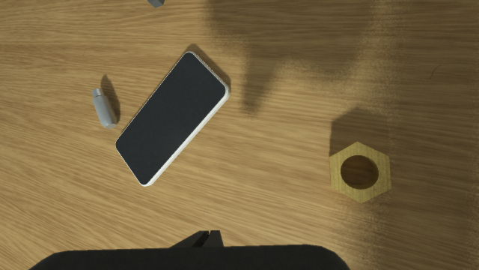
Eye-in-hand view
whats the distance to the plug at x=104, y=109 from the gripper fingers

The gap is 0.20 m.

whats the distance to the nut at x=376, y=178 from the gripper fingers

The gap is 0.12 m.

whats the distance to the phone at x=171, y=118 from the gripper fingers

The gap is 0.13 m.

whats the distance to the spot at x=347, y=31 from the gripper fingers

The gap is 0.19 m.

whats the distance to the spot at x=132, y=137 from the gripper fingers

The gap is 0.16 m.

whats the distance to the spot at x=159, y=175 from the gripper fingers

The gap is 0.12 m.

